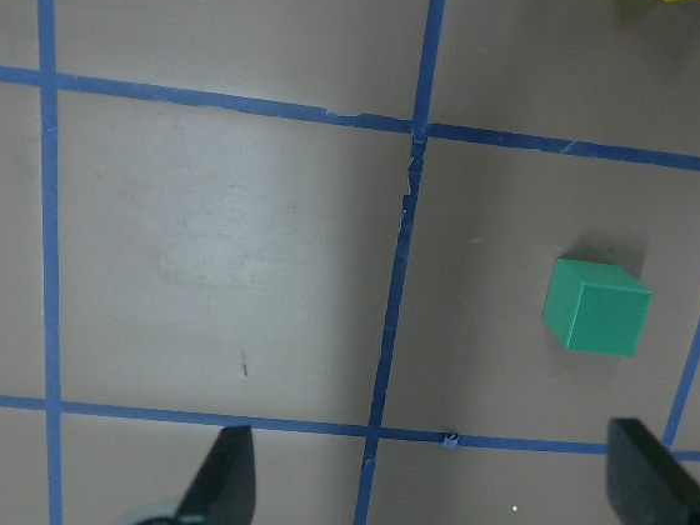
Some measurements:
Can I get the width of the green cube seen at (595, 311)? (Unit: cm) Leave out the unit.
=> 6.5
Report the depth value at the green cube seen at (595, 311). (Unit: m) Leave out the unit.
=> 0.381
